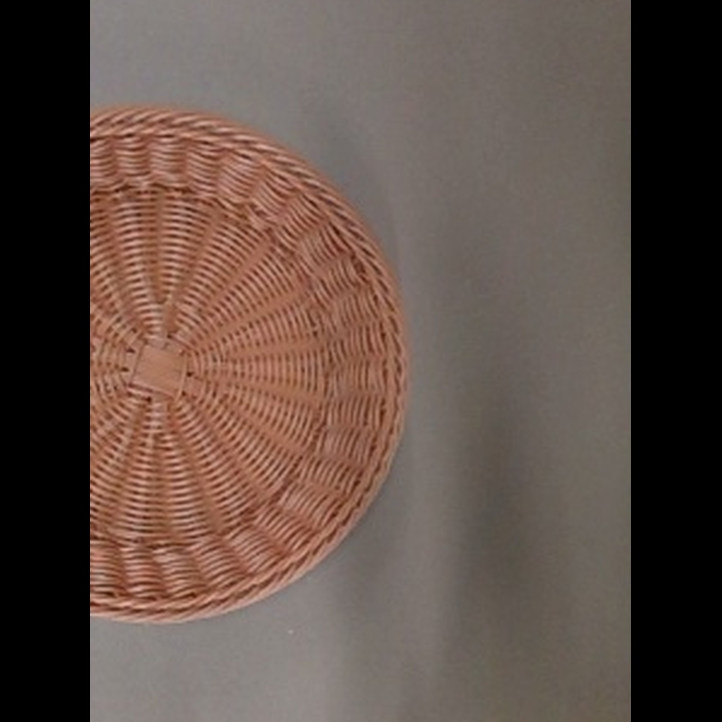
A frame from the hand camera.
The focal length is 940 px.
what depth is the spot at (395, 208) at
63.5 centimeters.
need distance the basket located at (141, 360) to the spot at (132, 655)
18.6 centimeters.
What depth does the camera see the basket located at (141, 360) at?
57.6 centimeters.
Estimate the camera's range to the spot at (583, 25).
67.4 centimeters.
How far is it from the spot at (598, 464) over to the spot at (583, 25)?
31.2 centimeters.
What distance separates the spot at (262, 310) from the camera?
59.6 centimeters.
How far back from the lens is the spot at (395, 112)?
63.7 centimeters.
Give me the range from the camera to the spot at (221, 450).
58.7 centimeters.
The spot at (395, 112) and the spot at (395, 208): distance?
6.4 centimeters.
